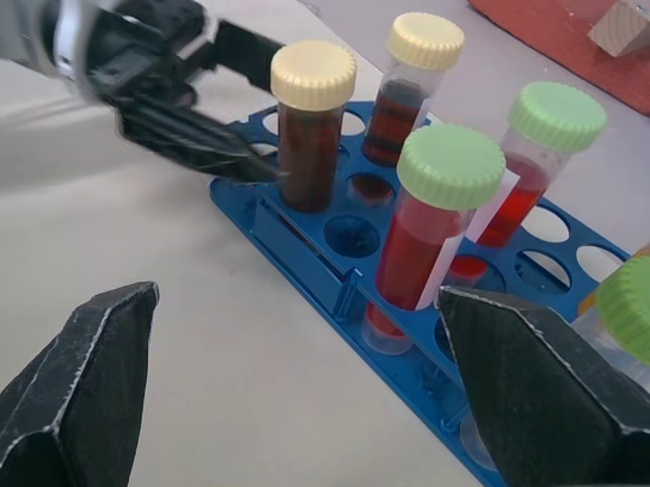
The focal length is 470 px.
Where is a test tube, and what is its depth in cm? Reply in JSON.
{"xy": [313, 73], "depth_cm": 18.7}
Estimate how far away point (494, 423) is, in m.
0.081
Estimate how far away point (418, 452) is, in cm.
21.2
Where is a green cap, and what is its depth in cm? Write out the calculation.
Pixel: (452, 166)
Edges: (402, 151), (498, 183)
Apparent size = sqrt((498 - 402)^2 + (183 - 151)^2) = 101 px
Actual size: about 3.3 cm
Depth = focal length * actual size / apparent size = 470 * 3.3 / 101 = 15.4 cm
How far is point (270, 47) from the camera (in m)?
0.250
